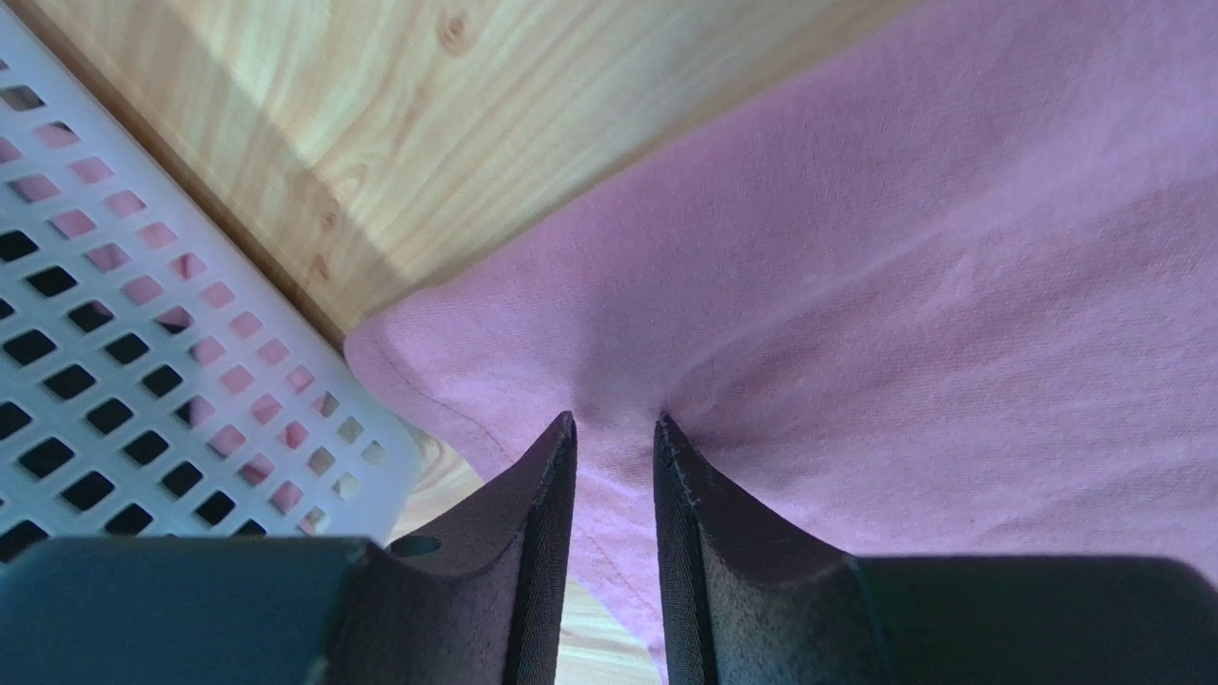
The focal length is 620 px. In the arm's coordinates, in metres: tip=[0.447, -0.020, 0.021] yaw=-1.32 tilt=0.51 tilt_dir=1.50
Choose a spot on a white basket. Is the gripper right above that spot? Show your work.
White basket: at (196, 426)
Spot straight below the gripper: (617, 423)
Error right in the picture ~ -0.091 m
Error up in the picture ~ -0.002 m
Picture right, in the arm's axes = (cos(yaw), sin(yaw)) = (cos(-1.32), sin(-1.32)) = (0.248, -0.969)
Picture up, in the arm's axes = (-sin(yaw), cos(yaw)) = (0.969, 0.248)
Move = error right * picture right + error up * picture up = -0.091 * (0.248, -0.969) + (-0.002) * (0.969, 0.248) = (-0.025, 0.088) m
Target = tip + move = (0.447, -0.020) + (-0.025, 0.088) = (0.422, 0.068) m
Length of the move = sqrt((-0.025)**2 + 0.088**2) = 0.091 m
Lined up (within 0.02 m)? 0.091 >= 0.02, so no
